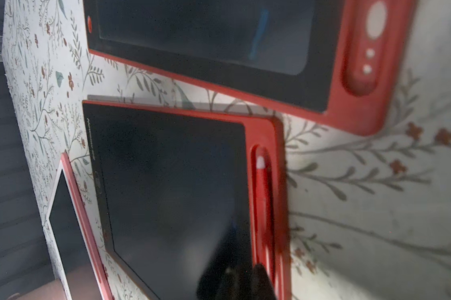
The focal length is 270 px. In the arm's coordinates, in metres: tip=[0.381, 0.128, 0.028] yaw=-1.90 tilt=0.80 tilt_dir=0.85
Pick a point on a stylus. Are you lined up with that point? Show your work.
Stylus: at (264, 207)
Spot straight below the gripper: (275, 259)
Offset right in the picture ~ -0.005 m
Offset up in the picture ~ 0.020 m
Picture right, in the arm's axes = (cos(yaw), sin(yaw)) = (cos(-1.90), sin(-1.90)) = (-0.323, -0.946)
Picture up, in the arm's axes = (-sin(yaw), cos(yaw)) = (0.946, -0.323)
Move = offset right * picture right + offset up * picture up = -0.005 * (-0.323, -0.946) + 0.020 * (0.946, -0.323) = (0.021, -0.002) m
Goal = tip + move = (0.381, 0.128) + (0.021, -0.002) = (0.402, 0.126) m
Length of the move = sqrt(0.021**2 + (-0.002)**2) = 0.021 m
Lined up (within 0.02 m)? 0.021 >= 0.02, so no
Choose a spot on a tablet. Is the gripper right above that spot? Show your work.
Tablet: at (189, 224)
Spot straight below the gripper: (275, 259)
Offset right in the picture ~ -0.059 m
Offset up in the picture ~ -0.010 m (as if seen from straight overhead; perspective puts the point's pixel above the landing spot)
Picture right, in the arm's axes = (cos(yaw), sin(yaw)) = (cos(-1.90), sin(-1.90)) = (-0.323, -0.946)
Picture up, in the arm's axes = (-sin(yaw), cos(yaw)) = (0.946, -0.323)
Move = offset right * picture right + offset up * picture up = -0.059 * (-0.323, -0.946) + (-0.010) * (0.946, -0.323) = (0.010, 0.059) m
Goal = tip + move = (0.381, 0.128) + (0.010, 0.059) = (0.391, 0.187) m
Length of the move = sqrt(0.010**2 + 0.059**2) = 0.060 m
Lined up (within 0.02 m)? 0.060 >= 0.02, so no
